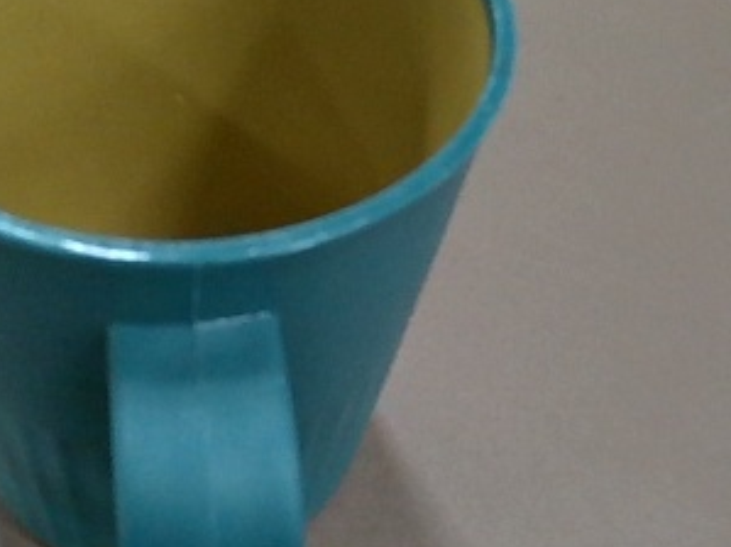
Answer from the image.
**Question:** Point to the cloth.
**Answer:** I can't spot any cloth.

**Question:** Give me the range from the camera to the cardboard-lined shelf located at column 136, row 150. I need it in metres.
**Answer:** There isn't a cardboard-lined shelf in this view.

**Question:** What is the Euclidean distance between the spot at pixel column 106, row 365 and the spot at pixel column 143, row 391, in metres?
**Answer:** ~0.011 m

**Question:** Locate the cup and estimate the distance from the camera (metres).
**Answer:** column 152, row 172, 0.179 m

